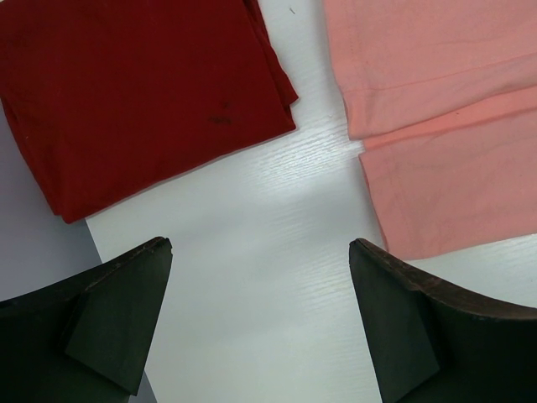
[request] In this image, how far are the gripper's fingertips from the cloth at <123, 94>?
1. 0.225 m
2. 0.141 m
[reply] 1. 0.225 m
